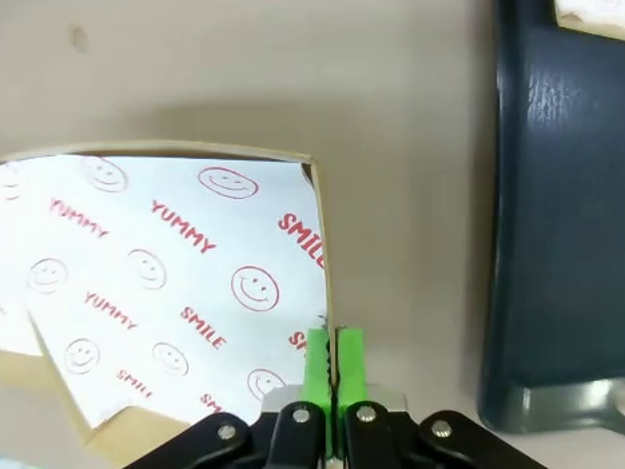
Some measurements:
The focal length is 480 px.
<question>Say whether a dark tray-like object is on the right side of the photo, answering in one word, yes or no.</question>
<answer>Yes</answer>
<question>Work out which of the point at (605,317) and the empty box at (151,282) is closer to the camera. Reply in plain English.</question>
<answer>It looks like the empty box at (151,282) is nearer.</answer>
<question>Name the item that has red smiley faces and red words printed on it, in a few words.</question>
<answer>White printed paper liner</answer>
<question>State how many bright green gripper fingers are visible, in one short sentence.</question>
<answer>There are two bright green gripper fingers.</answer>
